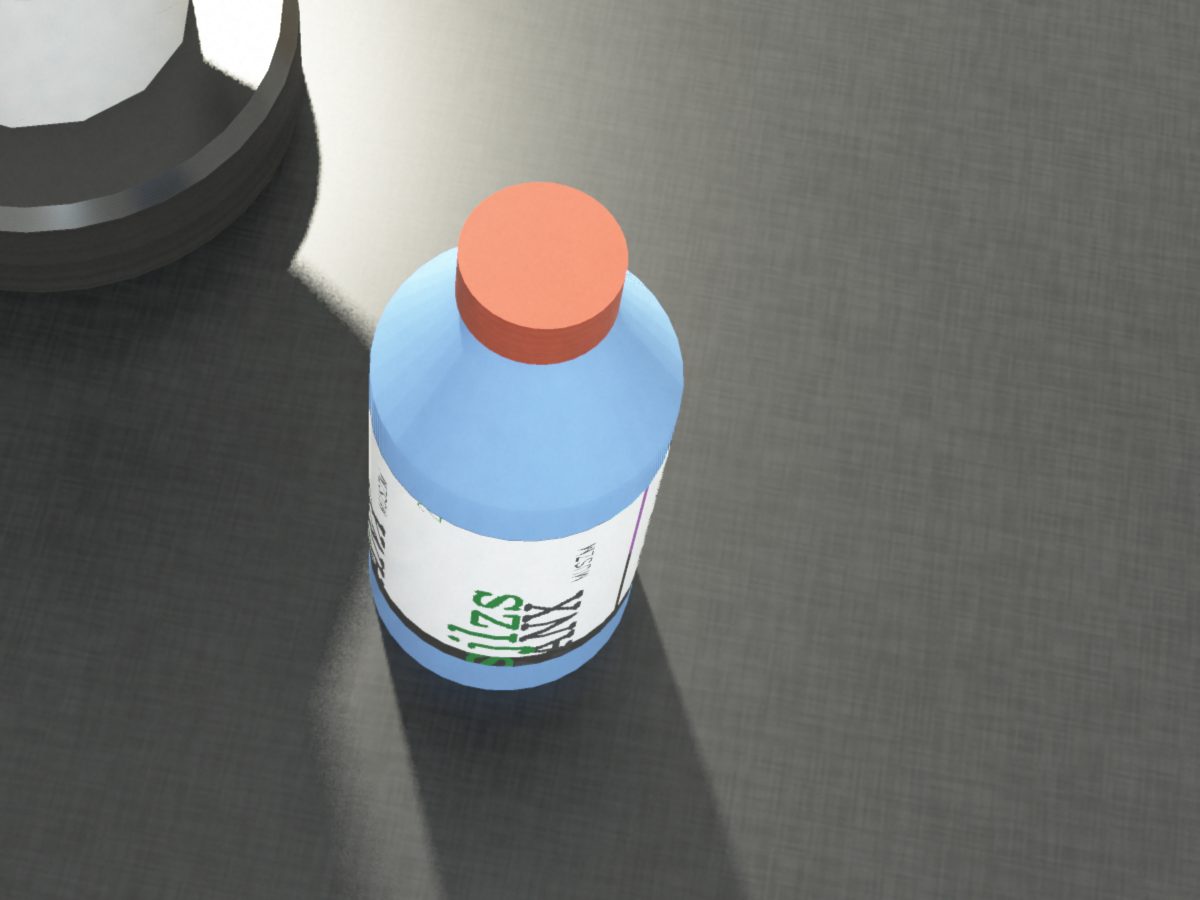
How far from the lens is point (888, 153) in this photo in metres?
0.578

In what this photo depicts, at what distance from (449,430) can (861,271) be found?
18.0 centimetres

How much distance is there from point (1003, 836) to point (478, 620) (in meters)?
0.129

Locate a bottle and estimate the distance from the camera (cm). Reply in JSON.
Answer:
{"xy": [517, 441], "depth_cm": 41.0}

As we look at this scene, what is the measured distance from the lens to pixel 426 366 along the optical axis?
41.4cm

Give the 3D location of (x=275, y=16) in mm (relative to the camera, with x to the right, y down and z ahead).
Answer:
(-77, -103, 537)

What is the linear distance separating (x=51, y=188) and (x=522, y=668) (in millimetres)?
153

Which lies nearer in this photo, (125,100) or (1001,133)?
(125,100)

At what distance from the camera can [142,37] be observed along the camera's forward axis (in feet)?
1.671

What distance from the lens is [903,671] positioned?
515mm

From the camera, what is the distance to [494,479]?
0.415m

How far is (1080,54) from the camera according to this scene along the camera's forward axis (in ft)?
1.963

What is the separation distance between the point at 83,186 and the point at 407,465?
135 mm

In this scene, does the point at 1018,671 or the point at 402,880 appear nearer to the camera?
the point at 402,880

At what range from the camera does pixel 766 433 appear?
0.539 metres

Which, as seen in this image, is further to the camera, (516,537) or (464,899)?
(464,899)

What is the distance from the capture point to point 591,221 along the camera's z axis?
1.306ft

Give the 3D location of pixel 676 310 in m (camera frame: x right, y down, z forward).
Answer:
(0.019, -0.034, 0.552)
